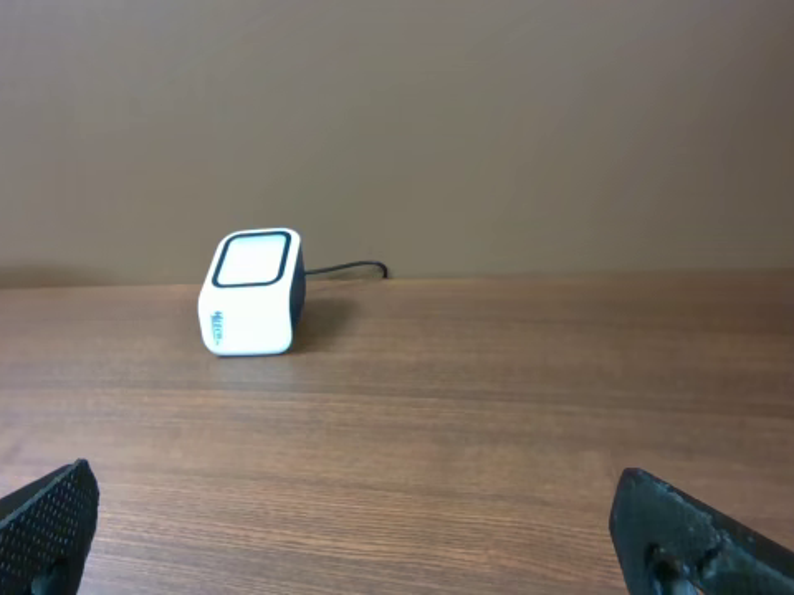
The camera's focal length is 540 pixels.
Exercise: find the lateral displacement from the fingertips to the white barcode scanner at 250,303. Left: 0.098 m.
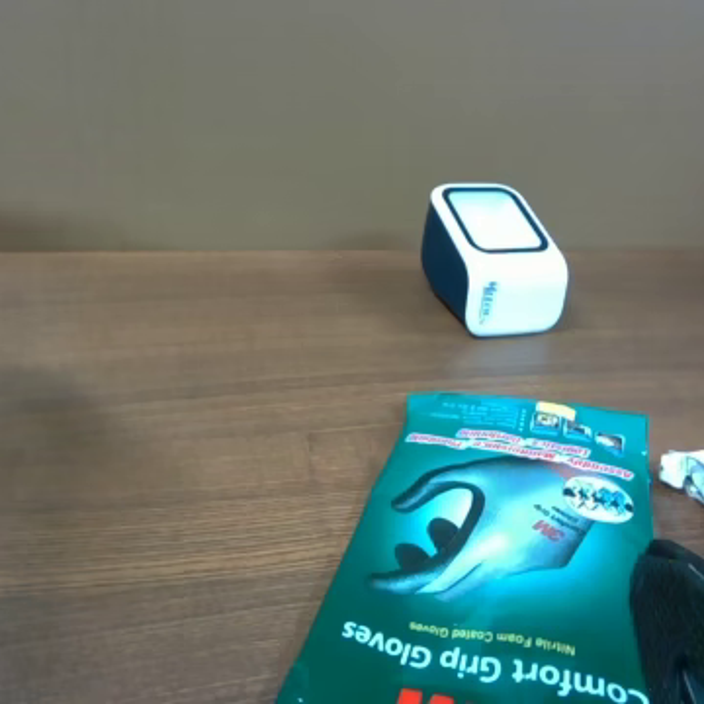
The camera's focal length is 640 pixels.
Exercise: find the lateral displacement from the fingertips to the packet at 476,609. Right: 0.067 m.
